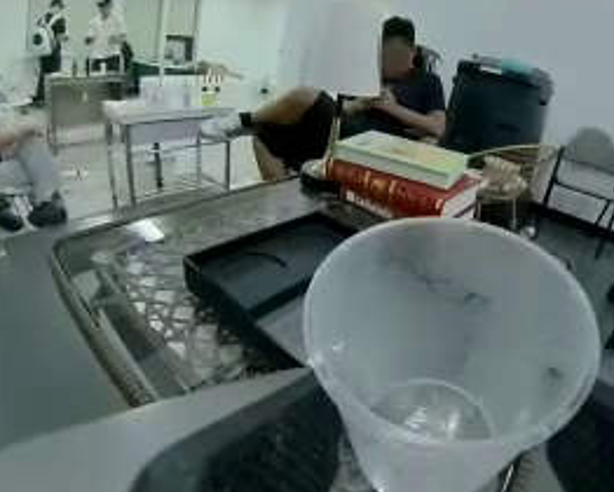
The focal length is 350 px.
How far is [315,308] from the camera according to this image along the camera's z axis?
0.259 feet

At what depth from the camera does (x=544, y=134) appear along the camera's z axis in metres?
2.079

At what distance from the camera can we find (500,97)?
5.309 feet

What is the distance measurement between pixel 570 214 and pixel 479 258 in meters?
2.742

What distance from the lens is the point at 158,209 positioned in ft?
2.074

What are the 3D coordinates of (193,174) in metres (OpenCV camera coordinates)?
(-0.835, -0.497, 2.638)

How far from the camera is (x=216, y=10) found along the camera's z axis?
204.14 inches

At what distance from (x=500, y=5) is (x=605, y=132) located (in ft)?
4.144

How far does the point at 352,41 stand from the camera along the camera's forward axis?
1.968ft

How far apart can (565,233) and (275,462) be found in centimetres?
269.1

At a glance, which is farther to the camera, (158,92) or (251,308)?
(158,92)

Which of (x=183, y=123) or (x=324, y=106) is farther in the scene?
(x=183, y=123)

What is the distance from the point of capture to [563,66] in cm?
182.3

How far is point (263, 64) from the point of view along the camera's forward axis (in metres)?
5.553

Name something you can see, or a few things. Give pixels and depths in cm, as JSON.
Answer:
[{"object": "cup", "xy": [444, 352], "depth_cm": 10.4}]

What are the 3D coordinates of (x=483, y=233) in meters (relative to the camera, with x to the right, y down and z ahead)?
(0.046, -0.003, 0.085)

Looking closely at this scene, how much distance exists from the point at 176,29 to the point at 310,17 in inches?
170.32

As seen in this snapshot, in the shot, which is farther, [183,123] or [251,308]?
[183,123]
